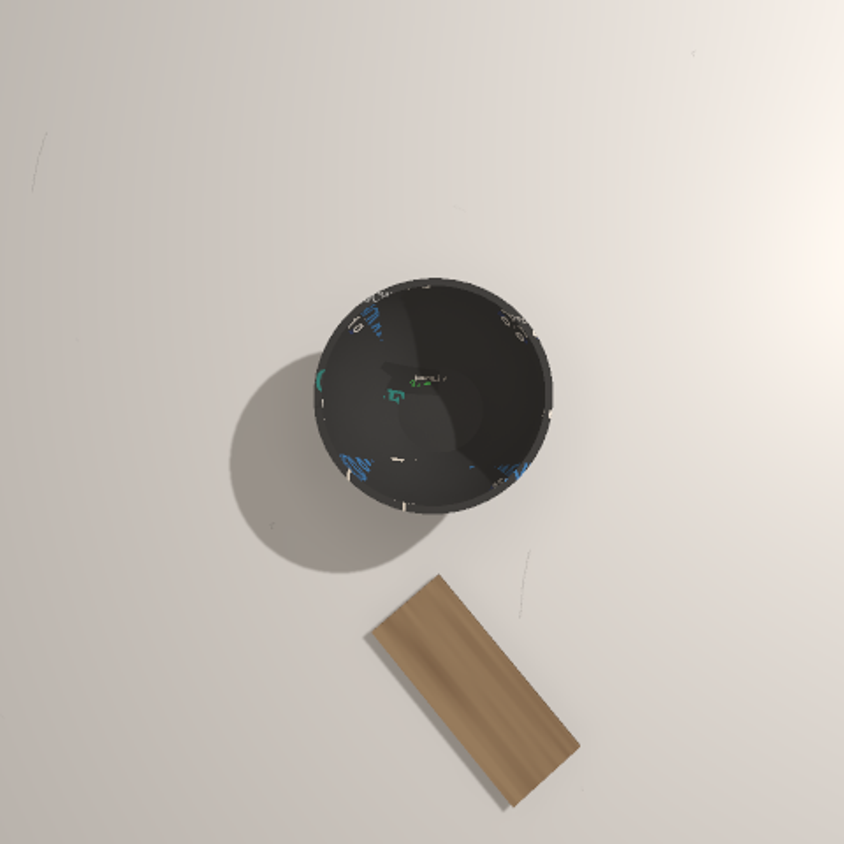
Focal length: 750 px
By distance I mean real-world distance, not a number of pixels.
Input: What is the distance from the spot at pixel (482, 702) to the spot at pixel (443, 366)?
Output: 12.6 centimetres
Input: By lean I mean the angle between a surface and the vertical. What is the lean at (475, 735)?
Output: 90 deg
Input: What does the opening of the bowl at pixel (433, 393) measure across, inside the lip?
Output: 7.5 centimetres
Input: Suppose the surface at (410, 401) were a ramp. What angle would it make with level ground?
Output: 1 deg
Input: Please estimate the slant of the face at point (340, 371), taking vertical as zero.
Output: 20 deg
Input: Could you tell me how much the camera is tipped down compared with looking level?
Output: 81 deg
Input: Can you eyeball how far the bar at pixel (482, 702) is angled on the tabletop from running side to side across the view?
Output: 50 deg
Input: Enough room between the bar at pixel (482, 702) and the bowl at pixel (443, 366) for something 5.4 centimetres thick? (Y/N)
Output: N
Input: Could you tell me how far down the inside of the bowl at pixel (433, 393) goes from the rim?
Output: 3.7 centimetres
